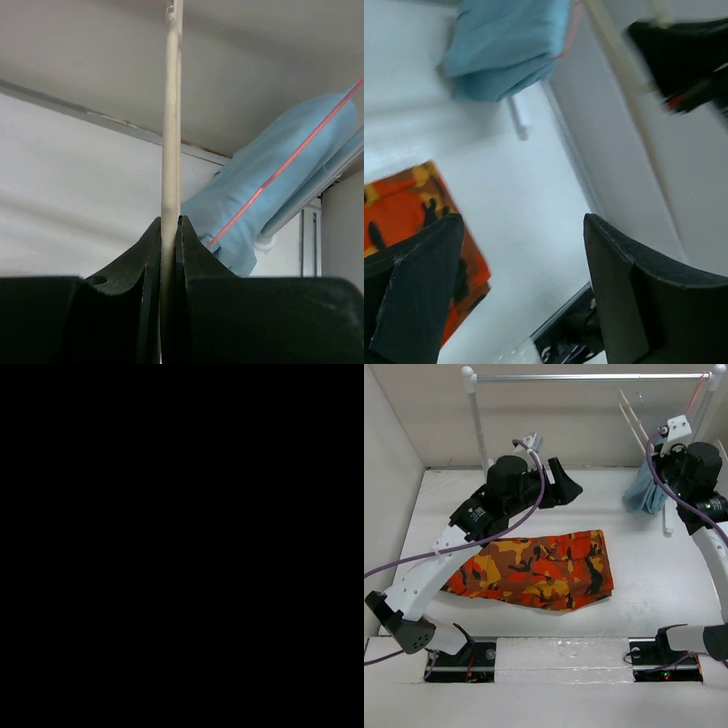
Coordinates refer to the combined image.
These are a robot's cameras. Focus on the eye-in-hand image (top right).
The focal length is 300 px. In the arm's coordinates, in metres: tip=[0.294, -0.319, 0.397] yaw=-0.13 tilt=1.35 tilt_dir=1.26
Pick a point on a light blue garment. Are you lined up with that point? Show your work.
Light blue garment: pixel (505, 42)
Going straight down, the gripper lands at: (366, 277)
Offset right in the image: about 0.098 m
Offset up in the image: about 0.352 m
Image right, in the arm's axes = (cos(yaw), sin(yaw)) = (cos(-0.13), sin(-0.13)) = (0.992, -0.130)
Image up, in the arm's axes = (-sin(yaw), cos(yaw)) = (0.130, 0.992)
Move = offset right * image right + offset up * image up = 0.098 * (0.992, -0.130) + 0.352 * (0.130, 0.992) = (0.143, 0.336) m
Target = tip + move = (0.294, -0.319) + (0.143, 0.336) = (0.437, 0.017) m
Distance to move = sqrt(0.143^2 + 0.336^2) = 0.365 m
Lined up (within 0.02 m)? 0.365 >= 0.02, so no
